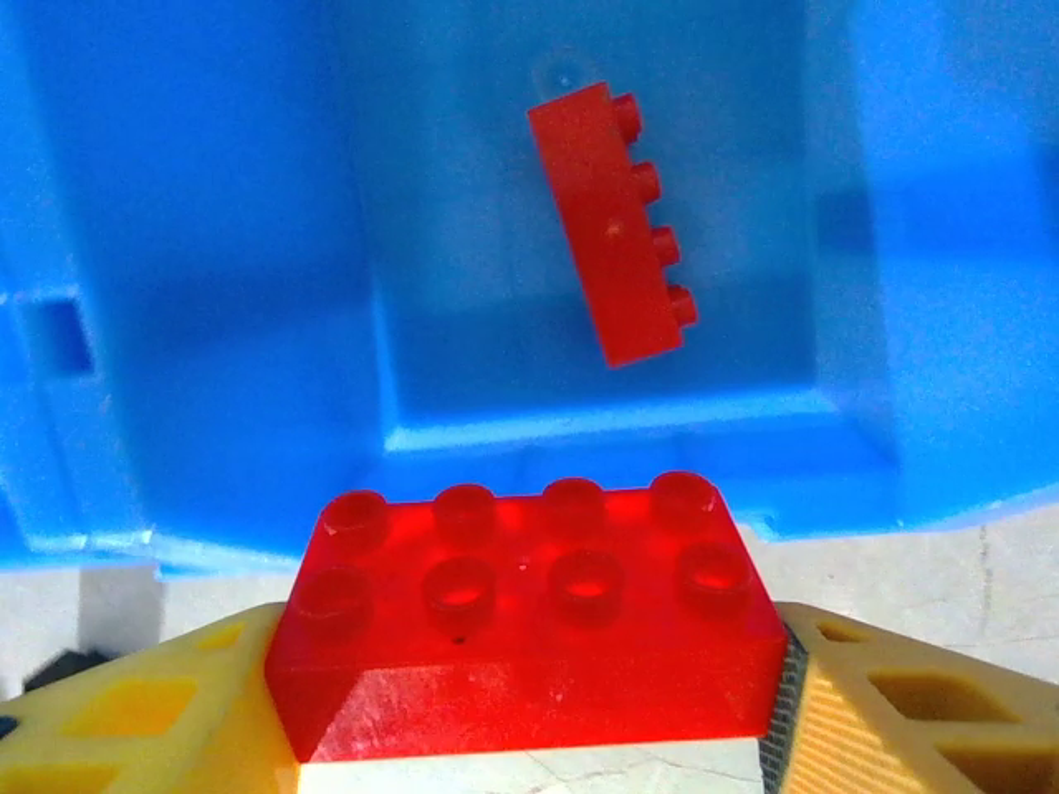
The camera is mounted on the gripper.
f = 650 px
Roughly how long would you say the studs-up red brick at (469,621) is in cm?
Approximately 6.3cm.

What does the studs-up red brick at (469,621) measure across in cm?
Approximately 3.4cm.

